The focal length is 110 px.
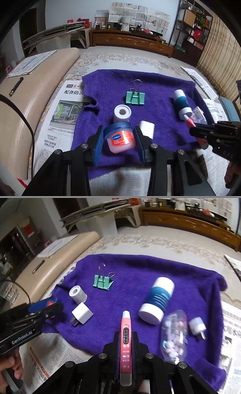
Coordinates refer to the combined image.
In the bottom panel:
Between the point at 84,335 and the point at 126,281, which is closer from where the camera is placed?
the point at 84,335

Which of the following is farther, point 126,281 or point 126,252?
point 126,252

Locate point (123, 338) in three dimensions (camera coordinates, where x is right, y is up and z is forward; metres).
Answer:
(0.002, -0.043, 0.104)

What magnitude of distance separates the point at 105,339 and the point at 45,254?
56.7 centimetres

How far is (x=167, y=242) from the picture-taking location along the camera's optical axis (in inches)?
12.86

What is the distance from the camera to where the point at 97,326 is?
182 mm

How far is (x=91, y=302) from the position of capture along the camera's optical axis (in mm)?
220

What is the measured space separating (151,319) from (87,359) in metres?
0.124

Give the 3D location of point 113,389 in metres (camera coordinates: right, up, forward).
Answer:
(-0.012, -0.128, 0.108)

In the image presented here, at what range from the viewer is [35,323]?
101 mm

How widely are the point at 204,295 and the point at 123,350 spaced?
0.184 m

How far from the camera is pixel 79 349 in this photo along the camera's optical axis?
16.5 centimetres

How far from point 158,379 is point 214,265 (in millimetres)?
341

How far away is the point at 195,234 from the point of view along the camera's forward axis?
48.90 inches

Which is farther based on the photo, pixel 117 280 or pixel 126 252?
pixel 126 252

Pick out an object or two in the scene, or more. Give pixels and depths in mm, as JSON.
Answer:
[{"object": "white charger plug", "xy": [82, 314], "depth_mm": 175}, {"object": "teal-and-white bottle", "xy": [157, 300], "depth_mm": 148}]

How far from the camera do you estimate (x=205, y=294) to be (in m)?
0.162

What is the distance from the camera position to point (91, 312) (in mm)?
187
